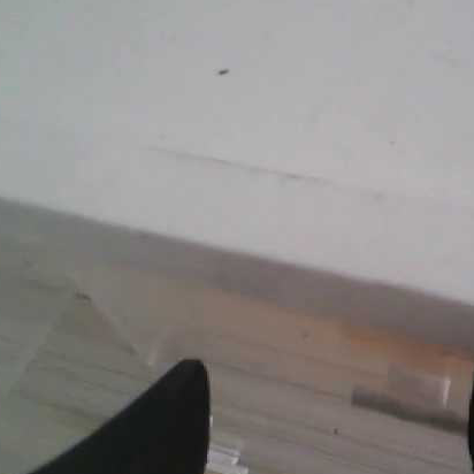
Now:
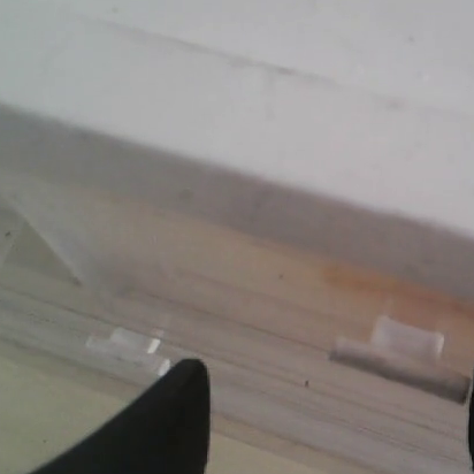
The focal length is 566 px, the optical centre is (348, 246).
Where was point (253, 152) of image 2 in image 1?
[270, 241]
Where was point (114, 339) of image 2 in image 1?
hidden
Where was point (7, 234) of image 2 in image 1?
[72, 311]
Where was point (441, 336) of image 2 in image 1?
[447, 380]
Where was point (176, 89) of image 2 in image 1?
[211, 195]
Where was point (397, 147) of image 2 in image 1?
[381, 230]
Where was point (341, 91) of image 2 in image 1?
[337, 187]
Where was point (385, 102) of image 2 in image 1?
[372, 194]
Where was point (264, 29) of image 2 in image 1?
[276, 141]
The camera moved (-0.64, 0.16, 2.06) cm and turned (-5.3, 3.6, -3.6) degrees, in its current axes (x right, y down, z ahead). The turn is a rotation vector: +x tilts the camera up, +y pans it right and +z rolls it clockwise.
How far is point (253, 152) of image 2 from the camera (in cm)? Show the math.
Match in image 1: (270, 241)
Lens distortion: small
Corrected for the turn = (270, 241) rotated by (5.3, -3.6, 3.6) degrees = (235, 182)
Parallax in y = 182 - 152 = 30 px
Pixels from centre = 182 - 246 = -64 px
Depth = (focal length × move down - pixels from centre × move ahead) / parallax = (566 × 0.16 - (-64) × 2.06) / 30 = (90.56 - (-131.84)) / 30 = 222.4 / 30 = 7.4 cm
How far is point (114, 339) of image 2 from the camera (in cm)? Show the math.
Match in image 1: hidden, so can't triangulate
Depth by eye ≈ 19.3 cm
